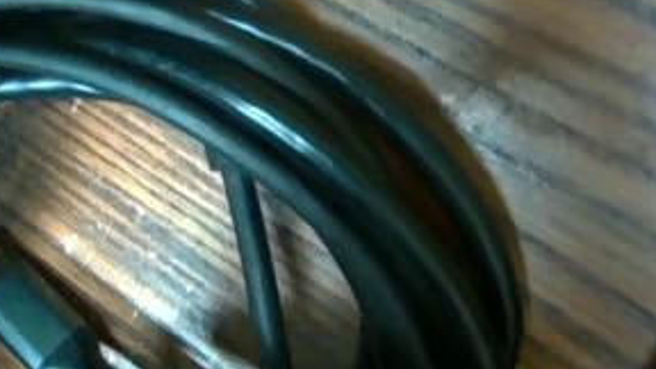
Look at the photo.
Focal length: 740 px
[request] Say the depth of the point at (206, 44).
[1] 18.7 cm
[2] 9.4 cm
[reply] [2] 9.4 cm
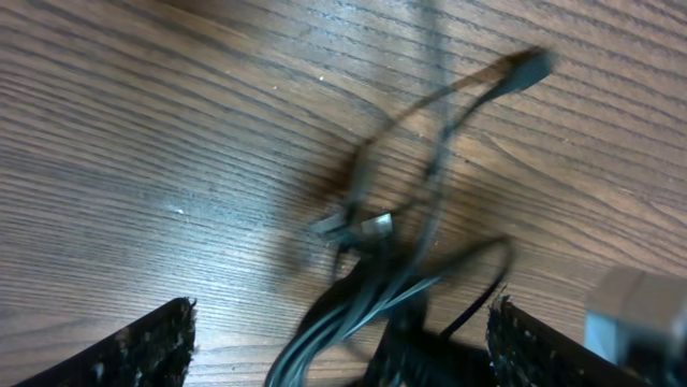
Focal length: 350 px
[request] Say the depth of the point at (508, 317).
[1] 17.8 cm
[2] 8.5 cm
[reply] [2] 8.5 cm
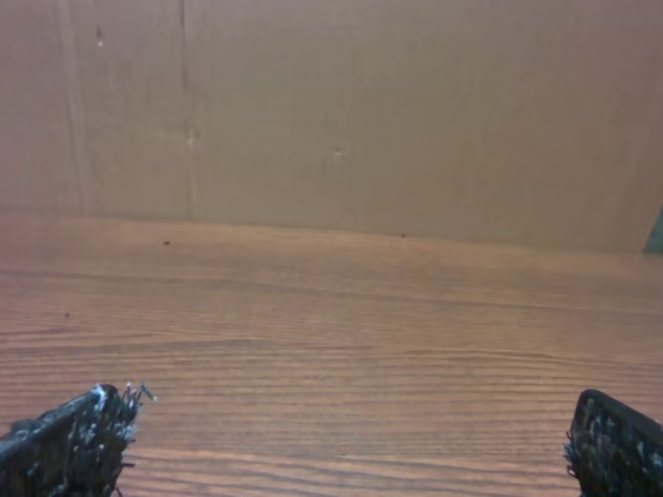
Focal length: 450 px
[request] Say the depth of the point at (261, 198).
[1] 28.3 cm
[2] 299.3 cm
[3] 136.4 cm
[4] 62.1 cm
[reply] [4] 62.1 cm
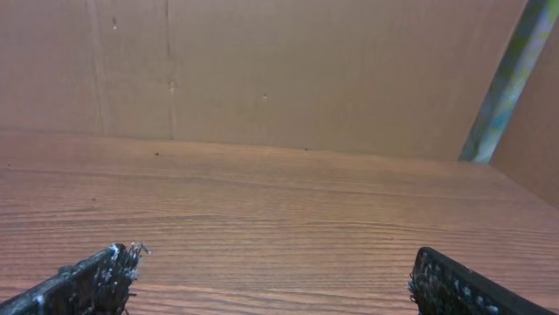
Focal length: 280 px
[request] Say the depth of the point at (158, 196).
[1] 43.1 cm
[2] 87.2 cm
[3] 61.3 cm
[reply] [1] 43.1 cm
